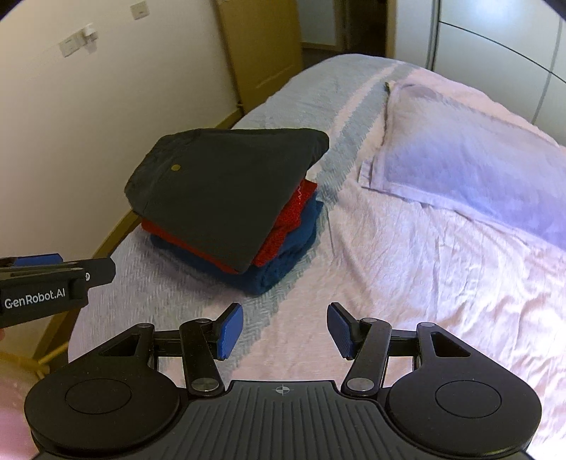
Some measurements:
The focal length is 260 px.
Estimate the distance between the camera and the pillow at x=460, y=156. Use millimetres. Roughly is fine.
Answer: 443 millimeters
please estimate depth for the blue garment at x=283, y=262
Use millimetres. Roughly is fine.
Answer: 441 millimeters
How far off is the bed at x=407, y=269 from whoever took this picture (millimetres)? Roughly is fine.
Answer: 437 millimeters
